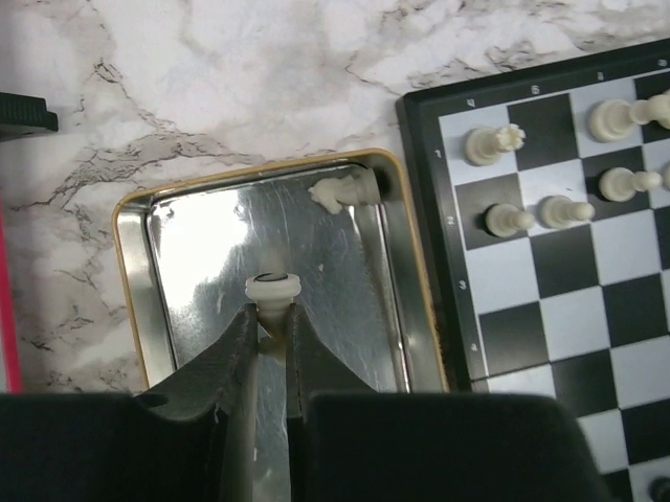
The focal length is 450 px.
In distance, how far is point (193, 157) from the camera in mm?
218

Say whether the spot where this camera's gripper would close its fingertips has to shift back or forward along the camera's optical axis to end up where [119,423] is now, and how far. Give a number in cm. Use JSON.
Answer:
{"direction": "back", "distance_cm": 11.6}

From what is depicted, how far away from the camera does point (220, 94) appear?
0.218 metres

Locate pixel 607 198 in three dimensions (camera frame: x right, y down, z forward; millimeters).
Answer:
(130, -25, 228)

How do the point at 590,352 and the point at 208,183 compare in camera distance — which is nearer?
the point at 208,183

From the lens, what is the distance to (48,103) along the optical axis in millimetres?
207

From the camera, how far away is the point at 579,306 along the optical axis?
0.233 meters

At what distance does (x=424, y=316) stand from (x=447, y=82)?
0.386 ft

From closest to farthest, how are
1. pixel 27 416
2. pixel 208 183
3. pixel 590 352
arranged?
1. pixel 27 416
2. pixel 208 183
3. pixel 590 352

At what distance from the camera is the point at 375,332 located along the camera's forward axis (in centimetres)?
23.4

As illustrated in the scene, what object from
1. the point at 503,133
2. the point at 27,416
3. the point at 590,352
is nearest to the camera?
the point at 27,416

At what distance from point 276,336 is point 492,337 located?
13.4 cm

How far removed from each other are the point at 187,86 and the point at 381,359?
0.167m

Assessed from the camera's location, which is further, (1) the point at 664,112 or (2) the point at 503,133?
(1) the point at 664,112

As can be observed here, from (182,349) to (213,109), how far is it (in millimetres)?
120

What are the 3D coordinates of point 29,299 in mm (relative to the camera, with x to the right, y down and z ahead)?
(-151, 24, 211)

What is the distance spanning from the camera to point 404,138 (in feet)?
0.739

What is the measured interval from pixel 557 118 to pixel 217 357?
20.3 cm

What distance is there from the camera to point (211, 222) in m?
0.219

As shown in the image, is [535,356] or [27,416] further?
[535,356]

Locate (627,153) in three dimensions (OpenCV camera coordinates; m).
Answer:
(0.141, -0.047, 0.230)

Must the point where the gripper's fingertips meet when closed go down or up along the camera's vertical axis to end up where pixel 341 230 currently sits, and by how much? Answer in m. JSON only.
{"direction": "up", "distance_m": 0.031}

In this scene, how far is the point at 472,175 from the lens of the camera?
0.724 ft

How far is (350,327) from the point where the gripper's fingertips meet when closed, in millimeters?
91

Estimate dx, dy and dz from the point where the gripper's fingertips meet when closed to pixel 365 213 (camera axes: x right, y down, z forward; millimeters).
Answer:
(35, -39, 80)

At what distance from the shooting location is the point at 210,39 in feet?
0.707

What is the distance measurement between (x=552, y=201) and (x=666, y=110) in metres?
0.066
